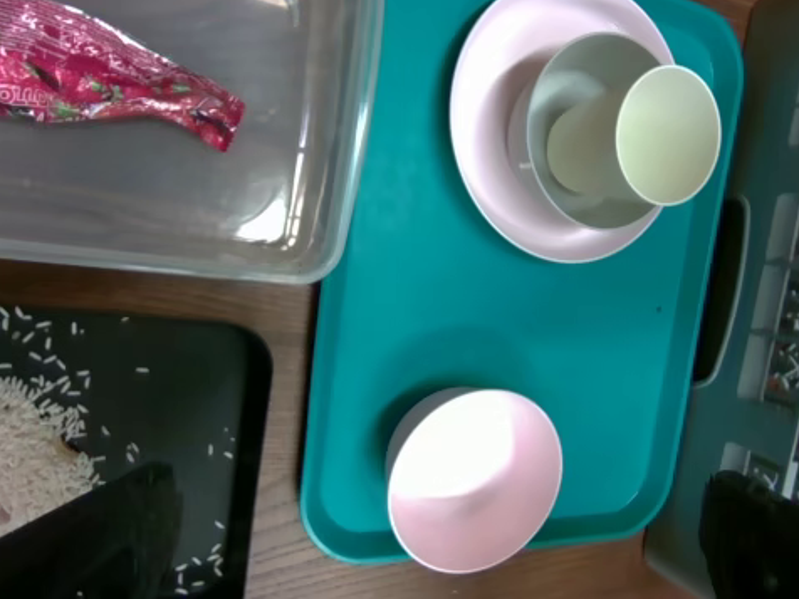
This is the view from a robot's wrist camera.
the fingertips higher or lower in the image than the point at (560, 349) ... Lower.
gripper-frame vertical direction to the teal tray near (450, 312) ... Down.
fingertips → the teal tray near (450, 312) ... 28 cm.
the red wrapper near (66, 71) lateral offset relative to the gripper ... 17 cm to the left.
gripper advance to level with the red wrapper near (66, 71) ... 19 cm.
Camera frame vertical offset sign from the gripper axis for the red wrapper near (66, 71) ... Up.
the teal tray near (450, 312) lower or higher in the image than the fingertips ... Higher.
